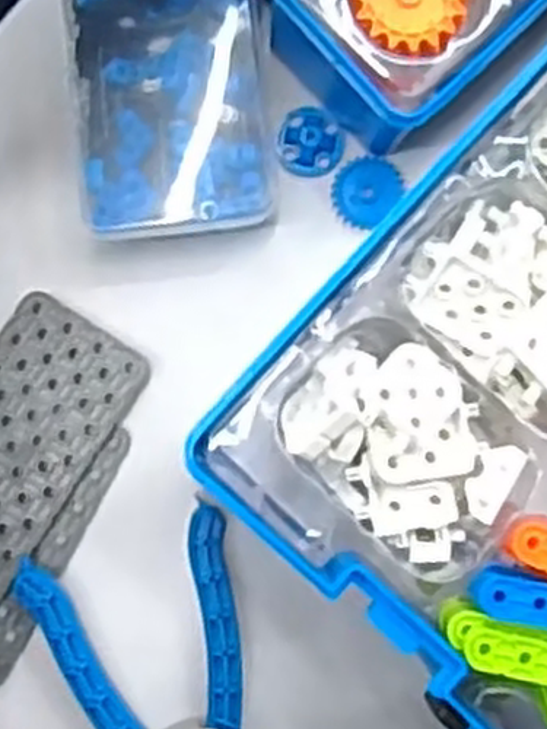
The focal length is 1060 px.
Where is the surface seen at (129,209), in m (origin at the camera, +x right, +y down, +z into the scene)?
(-0.048, -0.052, 0.355)

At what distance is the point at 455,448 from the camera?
1.064 feet

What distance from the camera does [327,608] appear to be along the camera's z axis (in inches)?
15.11

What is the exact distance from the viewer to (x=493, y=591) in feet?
1.04

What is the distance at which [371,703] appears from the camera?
1.245 feet

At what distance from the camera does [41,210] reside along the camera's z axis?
37.8cm

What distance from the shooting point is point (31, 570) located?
0.36m

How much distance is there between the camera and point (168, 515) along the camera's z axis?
0.38 meters

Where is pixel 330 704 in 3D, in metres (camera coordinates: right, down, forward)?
(0.020, 0.121, 0.378)

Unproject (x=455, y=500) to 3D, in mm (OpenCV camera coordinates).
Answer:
(56, 42, 324)

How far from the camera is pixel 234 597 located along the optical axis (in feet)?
1.24

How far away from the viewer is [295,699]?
378 mm
